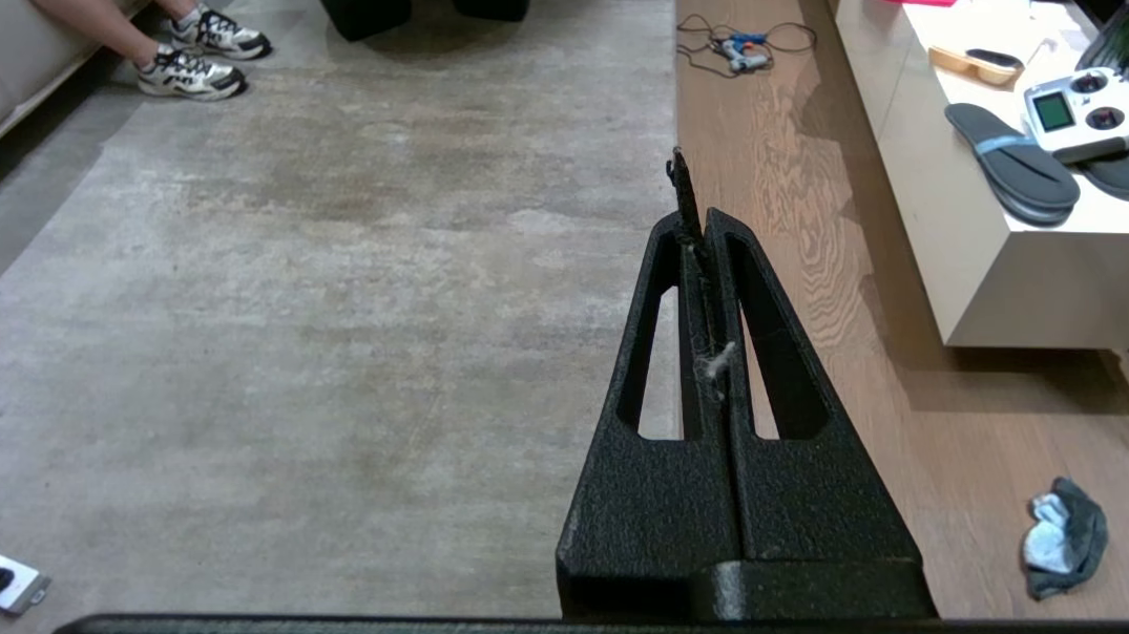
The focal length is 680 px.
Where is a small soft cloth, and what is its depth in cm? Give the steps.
Pixel: (1068, 535)
Endpoints: (1057, 593), (1075, 484)
Span in pixels = √((1075 - 1057)² + (593 - 484)²) = 110 px
Real span ≈ 18.2 cm
Distance from the camera = focal length · real span / span in pixels = 680 · 18.2 / 110 = 112.5 cm
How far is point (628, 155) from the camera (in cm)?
171.8
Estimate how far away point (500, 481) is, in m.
1.15
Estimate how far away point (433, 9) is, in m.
2.19
